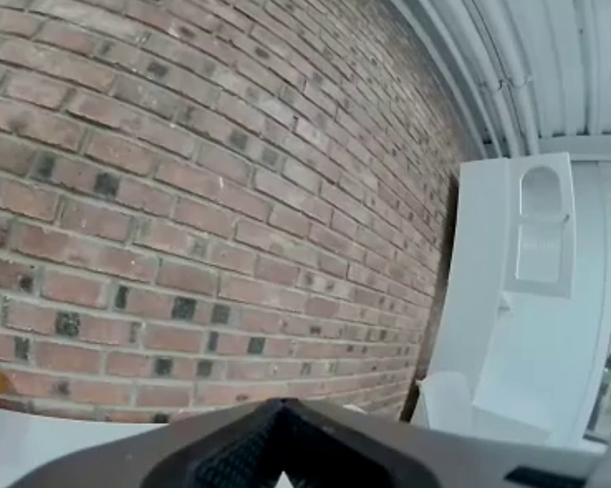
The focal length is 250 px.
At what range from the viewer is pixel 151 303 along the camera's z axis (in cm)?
36.8

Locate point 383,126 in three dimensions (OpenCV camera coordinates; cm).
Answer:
(27.3, -41.0, 83.9)

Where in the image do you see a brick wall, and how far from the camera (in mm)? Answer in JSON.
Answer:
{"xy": [73, 156], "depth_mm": 287}

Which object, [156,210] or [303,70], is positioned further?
[303,70]

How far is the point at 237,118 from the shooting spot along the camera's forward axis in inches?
18.89

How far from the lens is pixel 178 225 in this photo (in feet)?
1.324

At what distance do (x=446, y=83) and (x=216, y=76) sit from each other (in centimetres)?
157.9

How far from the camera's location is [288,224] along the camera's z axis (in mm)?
567

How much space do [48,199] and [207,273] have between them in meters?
0.297

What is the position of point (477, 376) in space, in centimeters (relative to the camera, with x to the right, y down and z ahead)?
(73.8, 52.5, 86.3)

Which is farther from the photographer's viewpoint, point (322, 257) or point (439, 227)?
point (439, 227)

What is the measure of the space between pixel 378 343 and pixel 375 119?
767 millimetres

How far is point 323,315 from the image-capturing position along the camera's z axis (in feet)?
2.119

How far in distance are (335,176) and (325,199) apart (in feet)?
0.255

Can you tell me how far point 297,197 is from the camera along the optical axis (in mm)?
583

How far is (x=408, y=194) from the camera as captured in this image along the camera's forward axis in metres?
0.947

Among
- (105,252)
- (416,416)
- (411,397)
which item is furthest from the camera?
(411,397)

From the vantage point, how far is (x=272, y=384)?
1.756 ft
